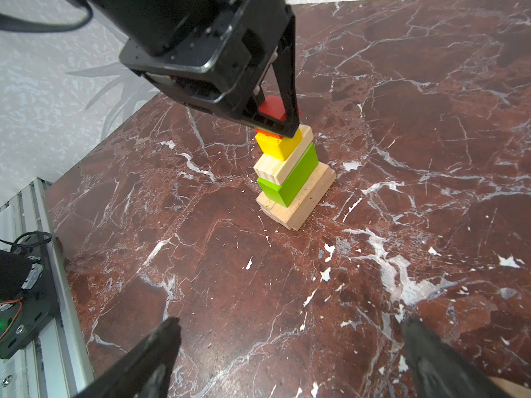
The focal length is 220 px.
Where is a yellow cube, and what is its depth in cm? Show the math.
Pixel: (278, 148)
Endpoints: (260, 147), (298, 143)
Apparent span = sqrt((298 - 260)**2 + (147 - 143)**2) = 38 px
True span ~ 3.5 cm
Depth = focal length * true span / apparent span = 220 * 3.5 / 38 = 20.3 cm
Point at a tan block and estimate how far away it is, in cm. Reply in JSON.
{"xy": [271, 169], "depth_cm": 20.0}
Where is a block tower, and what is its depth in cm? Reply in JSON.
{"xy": [296, 178], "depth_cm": 22.2}
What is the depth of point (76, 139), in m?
0.559
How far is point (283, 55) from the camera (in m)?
0.136
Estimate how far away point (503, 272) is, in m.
0.172
